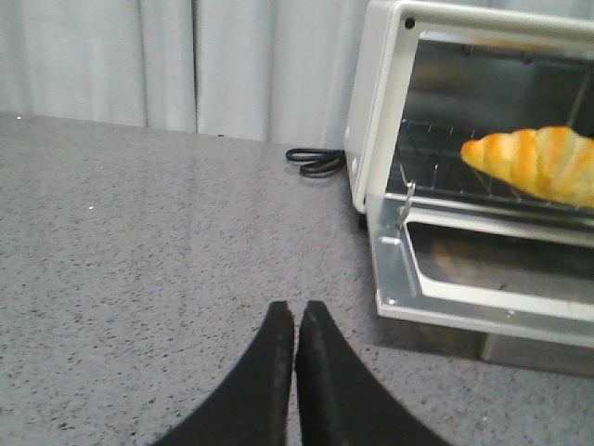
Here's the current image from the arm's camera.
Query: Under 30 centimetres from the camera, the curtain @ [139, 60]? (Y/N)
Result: N
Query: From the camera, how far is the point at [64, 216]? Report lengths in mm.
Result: Maybe 408 millimetres.
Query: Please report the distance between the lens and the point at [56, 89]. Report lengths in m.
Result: Maybe 0.656 metres.
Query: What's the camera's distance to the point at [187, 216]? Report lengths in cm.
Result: Its depth is about 43.4 centimetres.
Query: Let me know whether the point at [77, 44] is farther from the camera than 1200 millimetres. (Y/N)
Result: N
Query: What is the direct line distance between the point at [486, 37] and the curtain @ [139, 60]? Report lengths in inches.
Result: Straight line: 18.3 inches.
